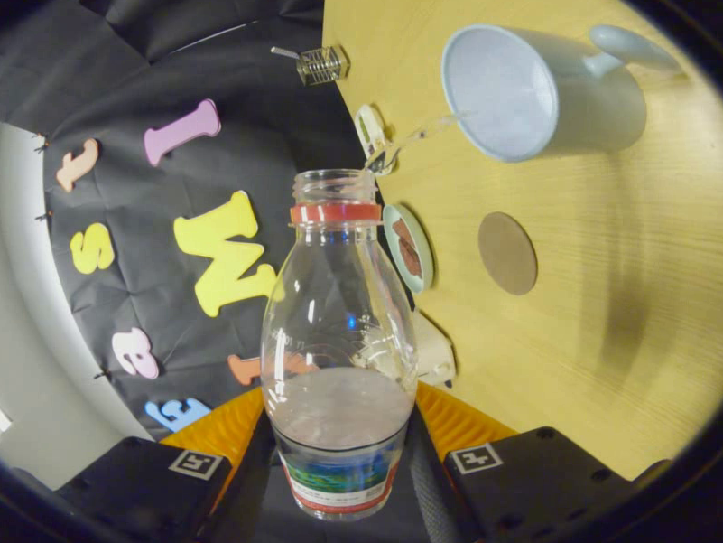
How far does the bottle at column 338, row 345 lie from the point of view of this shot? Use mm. 88 millimetres
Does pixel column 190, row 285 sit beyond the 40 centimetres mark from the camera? yes
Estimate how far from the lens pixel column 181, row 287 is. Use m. 0.814 metres
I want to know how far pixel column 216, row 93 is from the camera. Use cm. 69.5 centimetres
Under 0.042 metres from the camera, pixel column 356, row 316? no
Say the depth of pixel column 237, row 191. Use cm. 75.7 centimetres
